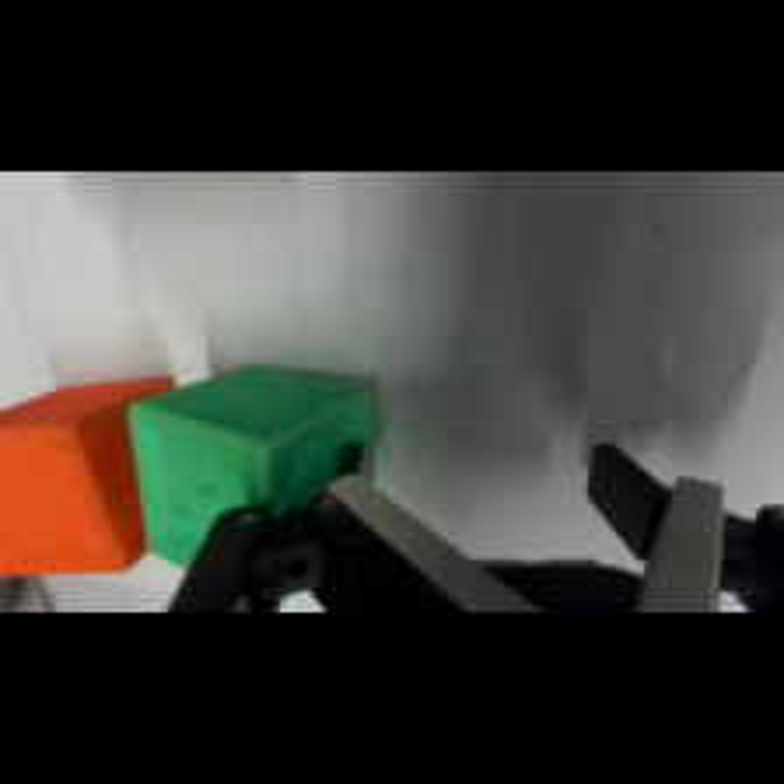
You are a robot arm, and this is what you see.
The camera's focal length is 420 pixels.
(1) More than 30 mm wide: is that true of the green block?
Solution: yes
